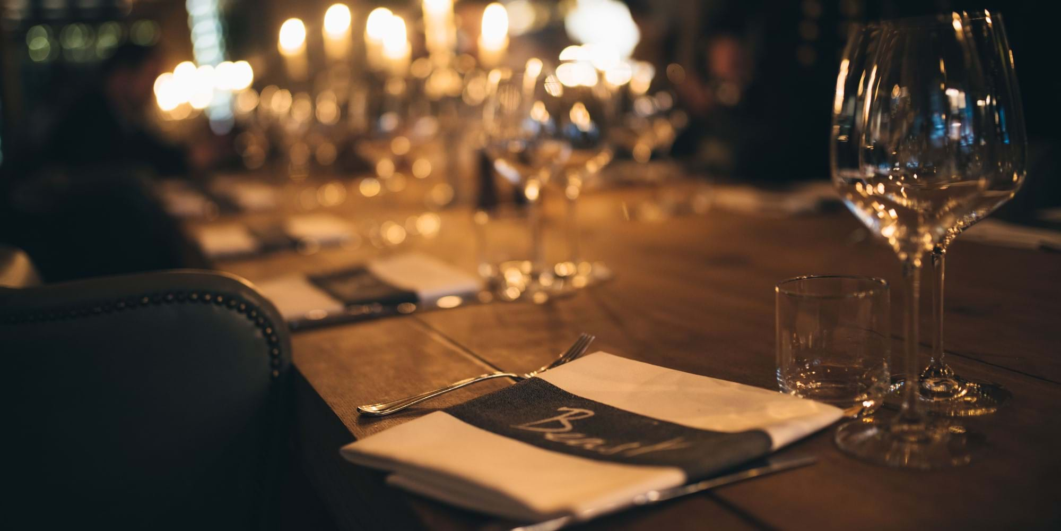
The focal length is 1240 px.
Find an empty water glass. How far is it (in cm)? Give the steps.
Position in the image: (834, 340)
Edges: (817, 275), (853, 415)
Span in the image = sqrt((853 - 817)^2 + (415 - 275)^2) = 145 px
True span: about 8.0 cm
Depth = focal length * true span / span in the image = 1240 * 8.0 / 145 = 68.4 cm
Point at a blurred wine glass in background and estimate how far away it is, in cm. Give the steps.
Position in the image: (522, 172)
Edges: (515, 297), (530, 59)
Span in the image = sqrt((530 - 515)^2 + (297 - 59)^2) = 238 px
True span: about 20.5 cm
Depth = focal length * true span / span in the image = 1240 * 20.5 / 238 = 106.8 cm
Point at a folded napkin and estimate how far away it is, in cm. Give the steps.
Position in the image: (586, 436)
Edges: (353, 462), (837, 411)
Span in the image = sqrt((837 - 353)^2 + (462 - 411)^2) = 487 px
True span: about 24.7 cm
Depth = focal length * true span / span in the image = 1240 * 24.7 / 487 = 62.9 cm
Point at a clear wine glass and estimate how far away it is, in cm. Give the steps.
Position in the image: (913, 185)
Edges: (907, 465), (916, 19)
Span in the image = sqrt((916 - 907)^2 + (465 - 19)^2) = 446 px
True span: about 22.6 cm
Depth = focal length * true span / span in the image = 1240 * 22.6 / 446 = 62.8 cm
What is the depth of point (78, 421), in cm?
77.6
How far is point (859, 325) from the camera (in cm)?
68.3
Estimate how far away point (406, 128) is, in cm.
162.7
